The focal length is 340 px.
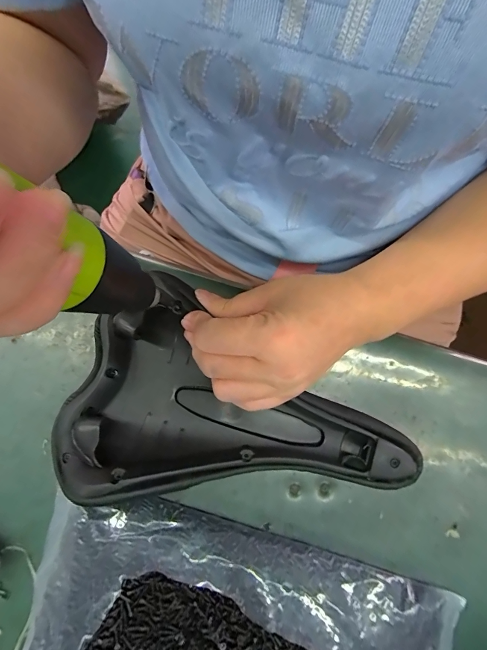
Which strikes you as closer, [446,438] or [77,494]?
[77,494]

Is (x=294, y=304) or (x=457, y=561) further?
(x=457, y=561)

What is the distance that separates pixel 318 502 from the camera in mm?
273

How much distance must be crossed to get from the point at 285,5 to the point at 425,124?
0.236ft

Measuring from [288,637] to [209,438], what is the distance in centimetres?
14.8

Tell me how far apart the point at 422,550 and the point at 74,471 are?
26.7cm

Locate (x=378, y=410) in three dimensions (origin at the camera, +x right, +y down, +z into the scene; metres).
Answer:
(0.114, 0.072, 0.286)

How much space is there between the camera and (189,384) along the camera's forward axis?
10.28 inches

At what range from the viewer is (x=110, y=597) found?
24.8 centimetres

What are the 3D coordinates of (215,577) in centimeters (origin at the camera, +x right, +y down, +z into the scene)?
(-2.1, 18.5, 25.0)

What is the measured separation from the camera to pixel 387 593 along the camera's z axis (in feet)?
0.821

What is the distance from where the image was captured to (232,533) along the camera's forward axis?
10.26 inches

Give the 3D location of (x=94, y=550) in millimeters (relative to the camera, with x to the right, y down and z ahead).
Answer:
(-112, 169, 254)

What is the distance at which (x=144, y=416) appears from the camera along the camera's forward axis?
25.6cm

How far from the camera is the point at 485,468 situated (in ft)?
0.898

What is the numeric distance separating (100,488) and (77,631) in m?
0.126

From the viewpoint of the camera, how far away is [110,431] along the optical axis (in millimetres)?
250

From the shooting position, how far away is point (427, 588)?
0.257m

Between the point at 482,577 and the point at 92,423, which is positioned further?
the point at 482,577

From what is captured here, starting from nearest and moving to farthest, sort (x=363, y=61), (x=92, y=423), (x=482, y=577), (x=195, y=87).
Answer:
(x=363, y=61), (x=195, y=87), (x=92, y=423), (x=482, y=577)

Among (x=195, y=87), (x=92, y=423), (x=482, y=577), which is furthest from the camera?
(x=482, y=577)

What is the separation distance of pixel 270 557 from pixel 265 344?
0.175 metres

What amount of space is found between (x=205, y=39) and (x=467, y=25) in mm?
93
